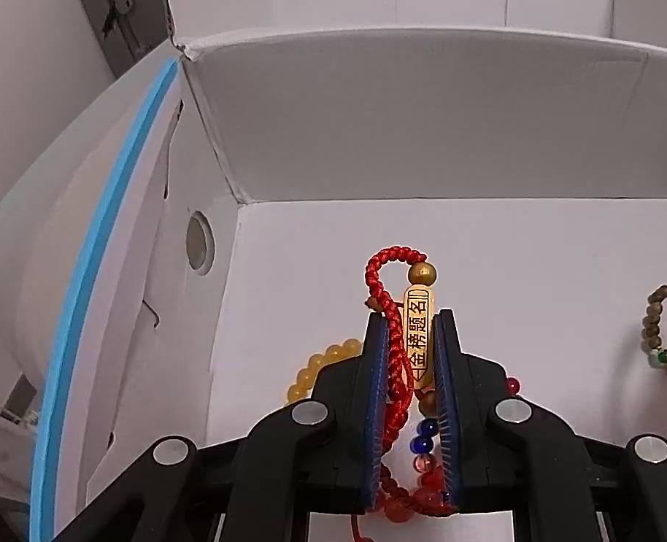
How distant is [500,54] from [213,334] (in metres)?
0.21

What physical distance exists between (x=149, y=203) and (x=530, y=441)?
0.17 metres

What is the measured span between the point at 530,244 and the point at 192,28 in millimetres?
229

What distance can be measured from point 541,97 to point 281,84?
0.441 feet

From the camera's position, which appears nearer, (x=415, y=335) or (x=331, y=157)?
(x=415, y=335)

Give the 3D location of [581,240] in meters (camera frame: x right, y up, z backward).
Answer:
(0.153, 0.017, -0.248)

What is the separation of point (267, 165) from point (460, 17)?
0.26m

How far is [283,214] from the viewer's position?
0.28 m

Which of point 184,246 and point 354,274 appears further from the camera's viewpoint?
point 354,274

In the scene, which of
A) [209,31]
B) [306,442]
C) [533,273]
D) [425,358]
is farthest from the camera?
[533,273]

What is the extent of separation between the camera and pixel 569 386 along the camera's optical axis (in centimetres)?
20.7

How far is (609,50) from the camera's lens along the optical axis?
0.17 meters

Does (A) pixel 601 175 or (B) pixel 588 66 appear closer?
(B) pixel 588 66

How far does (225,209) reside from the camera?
0.27 metres

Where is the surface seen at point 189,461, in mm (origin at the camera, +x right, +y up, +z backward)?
(-26, -33, -70)

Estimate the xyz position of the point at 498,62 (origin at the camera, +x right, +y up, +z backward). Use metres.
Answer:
(0.077, 0.100, -0.187)

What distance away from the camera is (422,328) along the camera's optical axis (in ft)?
0.39

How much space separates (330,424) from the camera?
3.05 inches

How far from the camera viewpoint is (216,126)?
0.764 feet

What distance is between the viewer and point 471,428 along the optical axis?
7.5cm

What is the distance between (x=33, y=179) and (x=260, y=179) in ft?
0.96

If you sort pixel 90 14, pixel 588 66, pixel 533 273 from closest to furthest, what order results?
pixel 588 66 → pixel 533 273 → pixel 90 14

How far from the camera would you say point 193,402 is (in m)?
0.21
